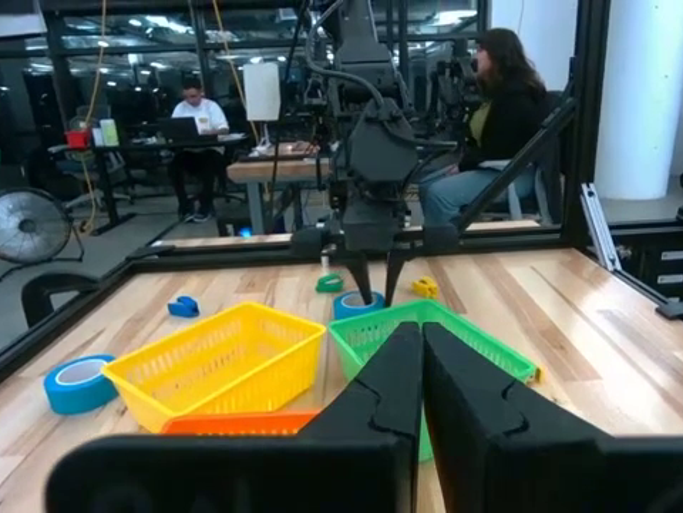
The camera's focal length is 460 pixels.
| distance, fingertips to the blue tape roll seen at <81, 391> (millimetres) | 407 |
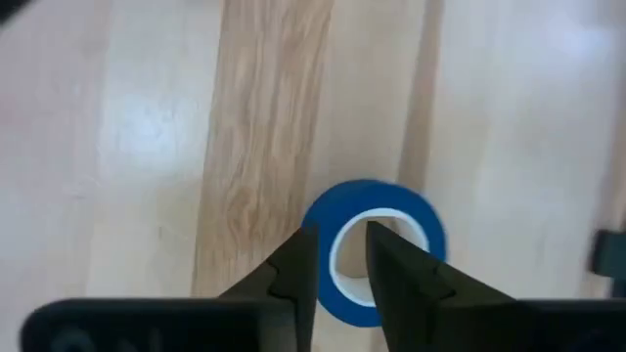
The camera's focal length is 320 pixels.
| distance, fingertips to the blue tape roll seen at <355, 197> (millimetres) | 24 |
